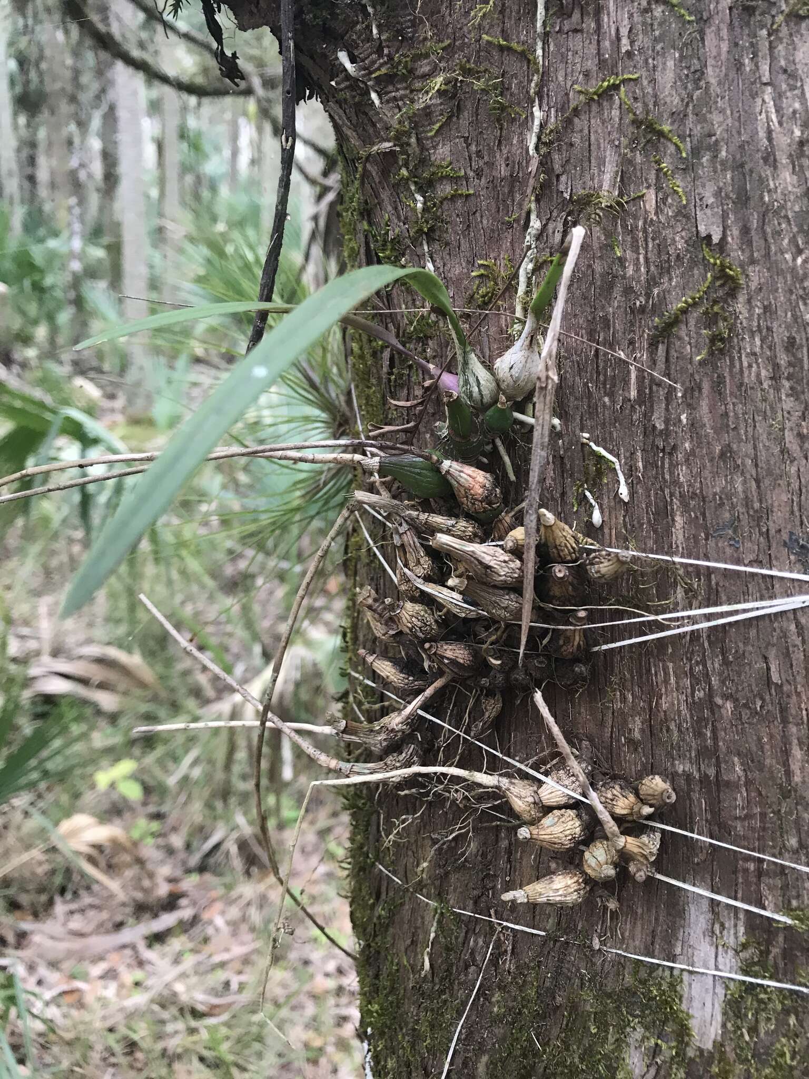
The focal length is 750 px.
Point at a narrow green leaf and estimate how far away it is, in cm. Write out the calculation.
Location: (245, 305)
Edge pixels: (74, 347), (445, 293)
Span in the image = √((445 - 74)² + (347 - 293)²) = 375 px
Physical span ≈ 13.6 cm
Distance = focal length × physical span / span in the image = 750 × 13.6 / 375 = 27.2 cm
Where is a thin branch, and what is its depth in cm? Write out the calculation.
Location: (543, 433)
Edge pixels: (520, 663), (578, 226)
Span in the image = √((578 - 520)² + (663 - 226)²) = 441 px
Physical span ≈ 15.6 cm
Distance = focal length × physical span / span in the image = 750 × 15.6 / 441 = 26.5 cm
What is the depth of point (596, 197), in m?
0.34
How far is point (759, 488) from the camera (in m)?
0.31
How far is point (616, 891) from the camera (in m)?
0.33
